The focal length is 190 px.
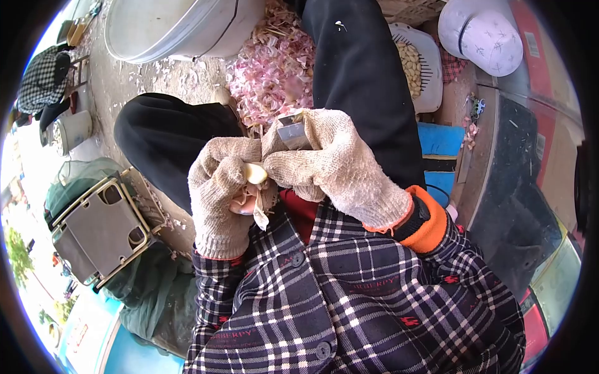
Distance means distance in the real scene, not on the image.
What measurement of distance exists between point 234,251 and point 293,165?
5.08 inches

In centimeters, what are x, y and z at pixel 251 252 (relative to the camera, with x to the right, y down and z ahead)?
(-6.0, 8.2, 22.9)

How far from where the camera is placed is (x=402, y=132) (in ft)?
0.726

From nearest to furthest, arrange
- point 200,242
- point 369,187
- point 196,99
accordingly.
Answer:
point 369,187 → point 200,242 → point 196,99

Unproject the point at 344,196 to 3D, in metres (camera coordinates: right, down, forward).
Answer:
(0.033, 0.007, 0.137)

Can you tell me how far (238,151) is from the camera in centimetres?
14.3

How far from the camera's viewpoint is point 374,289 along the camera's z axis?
0.473 ft

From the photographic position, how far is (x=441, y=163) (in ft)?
1.385

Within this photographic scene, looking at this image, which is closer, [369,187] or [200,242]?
[369,187]

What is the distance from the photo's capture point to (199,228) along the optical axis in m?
0.170

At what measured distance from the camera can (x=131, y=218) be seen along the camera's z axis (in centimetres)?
83.7

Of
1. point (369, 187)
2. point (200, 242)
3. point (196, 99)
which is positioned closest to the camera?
point (369, 187)

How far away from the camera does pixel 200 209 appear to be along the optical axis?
6.28 inches

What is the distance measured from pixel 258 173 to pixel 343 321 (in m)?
0.129

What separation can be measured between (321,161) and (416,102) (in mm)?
585

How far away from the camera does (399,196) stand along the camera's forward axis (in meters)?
0.155

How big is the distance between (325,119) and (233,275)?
0.210 meters

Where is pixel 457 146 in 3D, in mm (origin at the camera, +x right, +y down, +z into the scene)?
(429, -111, 386)

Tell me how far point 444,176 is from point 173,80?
3.235ft

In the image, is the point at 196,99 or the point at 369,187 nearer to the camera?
the point at 369,187

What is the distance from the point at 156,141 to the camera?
0.714 feet

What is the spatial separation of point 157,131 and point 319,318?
301 mm

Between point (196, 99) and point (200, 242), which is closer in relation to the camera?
point (200, 242)
